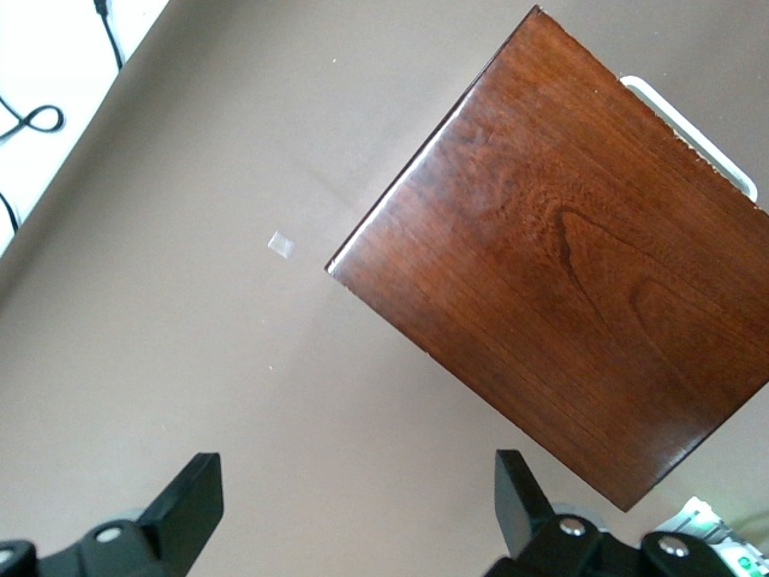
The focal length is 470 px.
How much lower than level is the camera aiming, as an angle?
79°
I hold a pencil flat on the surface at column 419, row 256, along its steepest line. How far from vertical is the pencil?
90°
